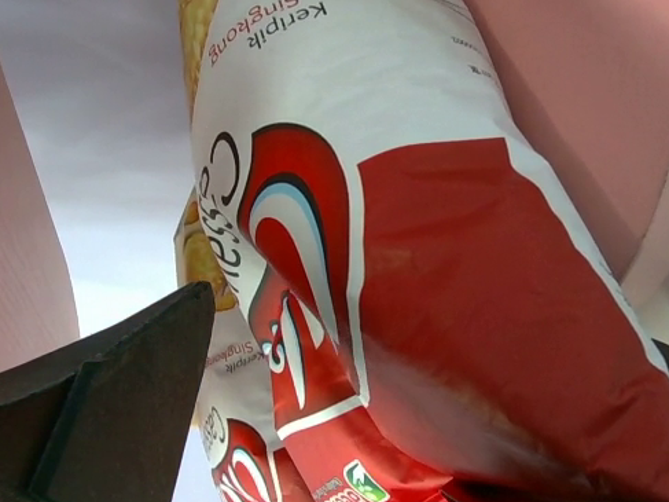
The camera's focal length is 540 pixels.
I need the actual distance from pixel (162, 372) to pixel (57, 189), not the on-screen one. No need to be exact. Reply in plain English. The direct distance between pixel (162, 372) and pixel (57, 189) works out to 39 cm.
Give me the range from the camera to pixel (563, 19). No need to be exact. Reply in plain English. From where the picture was taken, pixel (563, 19) is about 13 cm away.
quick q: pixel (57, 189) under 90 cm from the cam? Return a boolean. True
